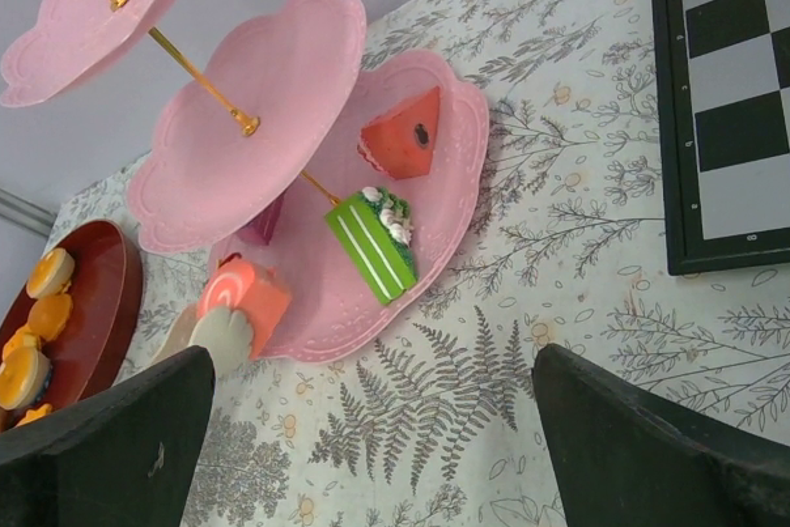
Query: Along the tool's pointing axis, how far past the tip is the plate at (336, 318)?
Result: ~155 mm
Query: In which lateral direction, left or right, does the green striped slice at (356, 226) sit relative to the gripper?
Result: Left
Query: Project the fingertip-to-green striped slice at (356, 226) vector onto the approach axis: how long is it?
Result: ~181 mm
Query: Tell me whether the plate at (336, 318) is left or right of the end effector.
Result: Left
